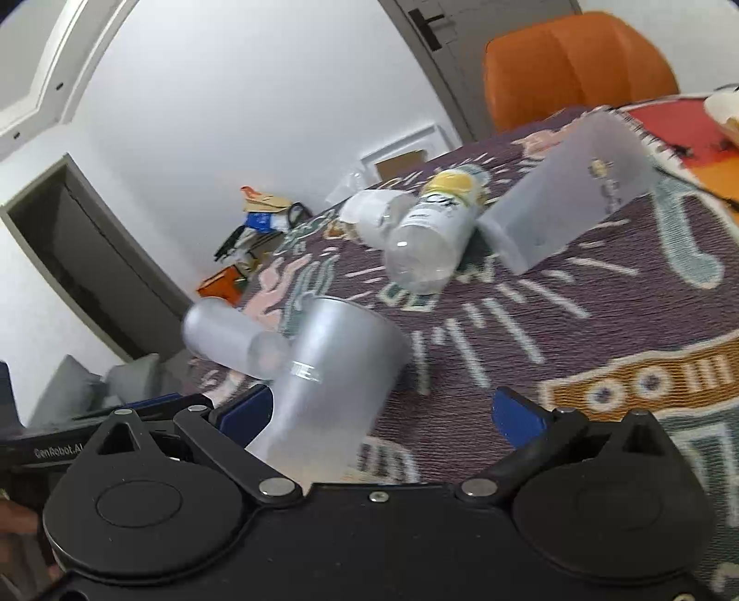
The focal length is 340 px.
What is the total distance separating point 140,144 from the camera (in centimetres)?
179.3

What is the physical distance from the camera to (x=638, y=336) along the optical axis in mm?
163

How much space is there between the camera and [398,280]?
299 mm

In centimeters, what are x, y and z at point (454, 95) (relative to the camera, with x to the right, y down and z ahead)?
(36.5, -101.3, 140.5)

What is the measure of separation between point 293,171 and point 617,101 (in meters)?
1.717

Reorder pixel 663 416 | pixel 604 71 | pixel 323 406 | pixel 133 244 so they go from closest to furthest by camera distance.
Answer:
pixel 663 416 < pixel 323 406 < pixel 604 71 < pixel 133 244

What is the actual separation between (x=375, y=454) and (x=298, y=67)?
72.62 inches

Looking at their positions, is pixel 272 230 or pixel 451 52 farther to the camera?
pixel 272 230

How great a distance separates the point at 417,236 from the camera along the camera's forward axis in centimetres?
27.6

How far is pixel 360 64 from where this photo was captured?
138.9cm

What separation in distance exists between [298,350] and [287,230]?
1.747m

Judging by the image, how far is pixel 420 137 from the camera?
158.6 cm

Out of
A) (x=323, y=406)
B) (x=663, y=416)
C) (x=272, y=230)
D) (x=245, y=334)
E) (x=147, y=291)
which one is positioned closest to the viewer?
(x=663, y=416)

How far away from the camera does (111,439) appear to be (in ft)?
0.210

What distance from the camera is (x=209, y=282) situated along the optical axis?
248.5cm

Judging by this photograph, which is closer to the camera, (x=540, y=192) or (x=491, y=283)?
(x=540, y=192)

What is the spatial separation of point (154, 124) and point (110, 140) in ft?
1.757

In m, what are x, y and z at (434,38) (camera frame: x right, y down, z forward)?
(0.259, -1.235, 1.221)

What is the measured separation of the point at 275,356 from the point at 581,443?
30.9 centimetres

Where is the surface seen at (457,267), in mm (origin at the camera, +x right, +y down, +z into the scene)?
(72, -35, 306)

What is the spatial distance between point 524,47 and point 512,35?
4.6 cm

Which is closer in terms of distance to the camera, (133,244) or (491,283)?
(491,283)

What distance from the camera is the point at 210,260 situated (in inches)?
95.95
